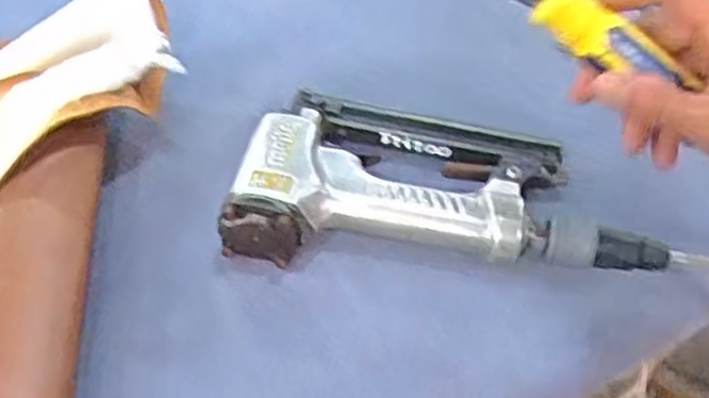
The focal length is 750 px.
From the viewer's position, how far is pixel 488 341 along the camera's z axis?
16.48 inches

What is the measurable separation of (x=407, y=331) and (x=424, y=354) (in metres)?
0.016

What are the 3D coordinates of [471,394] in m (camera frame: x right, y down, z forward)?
(0.062, 0.104, 0.400)

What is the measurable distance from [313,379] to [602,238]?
187mm

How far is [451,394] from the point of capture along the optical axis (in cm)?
39.8

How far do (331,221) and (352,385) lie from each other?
95 mm

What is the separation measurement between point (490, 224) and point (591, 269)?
0.222 feet

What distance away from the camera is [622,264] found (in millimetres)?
441

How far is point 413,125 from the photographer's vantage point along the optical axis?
49.4cm

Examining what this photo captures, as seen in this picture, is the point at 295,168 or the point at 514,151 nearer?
the point at 295,168

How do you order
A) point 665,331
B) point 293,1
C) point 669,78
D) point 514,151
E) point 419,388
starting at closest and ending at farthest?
point 669,78 → point 419,388 → point 665,331 → point 514,151 → point 293,1

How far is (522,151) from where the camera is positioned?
487 millimetres

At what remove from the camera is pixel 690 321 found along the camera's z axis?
445 millimetres

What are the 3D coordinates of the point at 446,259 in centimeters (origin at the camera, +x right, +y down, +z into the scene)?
(5.3, 3.5, 43.5)

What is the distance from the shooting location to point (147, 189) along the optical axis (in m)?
0.471

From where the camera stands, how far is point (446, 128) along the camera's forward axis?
494 millimetres

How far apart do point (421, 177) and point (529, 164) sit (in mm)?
70

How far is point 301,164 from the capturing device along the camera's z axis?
0.435 meters

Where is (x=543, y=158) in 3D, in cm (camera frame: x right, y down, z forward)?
(12.2, -2.7, 48.4)

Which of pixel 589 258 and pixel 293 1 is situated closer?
pixel 589 258

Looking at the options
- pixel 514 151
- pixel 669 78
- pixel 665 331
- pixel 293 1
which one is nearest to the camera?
pixel 669 78

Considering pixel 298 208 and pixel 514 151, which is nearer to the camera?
pixel 298 208

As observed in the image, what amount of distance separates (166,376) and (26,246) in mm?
102
